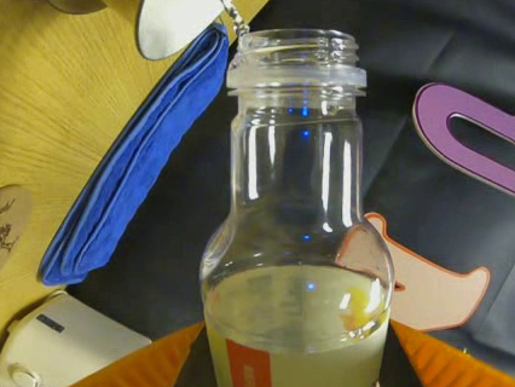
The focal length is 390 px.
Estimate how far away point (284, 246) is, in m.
0.097
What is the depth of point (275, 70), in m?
0.093
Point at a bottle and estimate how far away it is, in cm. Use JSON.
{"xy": [294, 305], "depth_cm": 9.3}
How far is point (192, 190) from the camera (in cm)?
58.3
